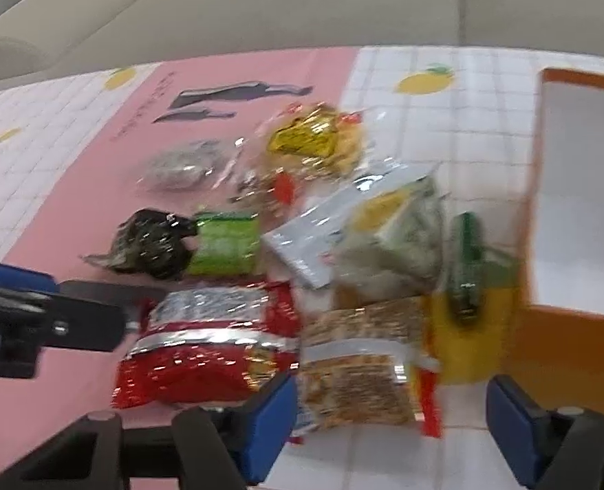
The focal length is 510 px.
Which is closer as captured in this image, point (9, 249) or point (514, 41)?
point (9, 249)

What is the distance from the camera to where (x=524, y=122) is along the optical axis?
0.468m

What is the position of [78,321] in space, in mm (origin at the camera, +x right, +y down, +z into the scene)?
(-76, 25, 162)

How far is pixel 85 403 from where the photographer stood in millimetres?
329

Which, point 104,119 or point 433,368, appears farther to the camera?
point 104,119

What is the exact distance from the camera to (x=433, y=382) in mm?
265

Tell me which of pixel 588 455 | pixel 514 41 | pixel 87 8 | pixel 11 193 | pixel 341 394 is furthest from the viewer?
pixel 87 8

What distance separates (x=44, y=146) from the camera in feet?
2.020

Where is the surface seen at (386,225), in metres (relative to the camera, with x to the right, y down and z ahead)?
(0.046, -0.011, 0.280)

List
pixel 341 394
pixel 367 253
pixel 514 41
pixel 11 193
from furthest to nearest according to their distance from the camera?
pixel 514 41
pixel 11 193
pixel 367 253
pixel 341 394

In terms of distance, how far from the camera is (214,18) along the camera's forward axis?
2.626 ft

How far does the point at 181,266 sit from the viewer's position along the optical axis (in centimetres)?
37.2

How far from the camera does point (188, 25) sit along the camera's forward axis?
0.808 m

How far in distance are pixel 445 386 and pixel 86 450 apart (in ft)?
0.816

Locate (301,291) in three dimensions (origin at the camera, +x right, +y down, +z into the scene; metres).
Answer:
(0.000, 0.033, 0.366)

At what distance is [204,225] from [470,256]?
0.185m

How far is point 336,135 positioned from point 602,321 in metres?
0.311

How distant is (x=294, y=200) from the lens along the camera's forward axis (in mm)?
423

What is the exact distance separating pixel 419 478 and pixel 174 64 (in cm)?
64.7

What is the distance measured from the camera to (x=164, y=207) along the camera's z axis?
1.527 ft

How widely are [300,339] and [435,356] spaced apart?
0.078m

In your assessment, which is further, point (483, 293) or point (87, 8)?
point (87, 8)

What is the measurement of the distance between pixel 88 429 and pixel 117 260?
0.332 metres
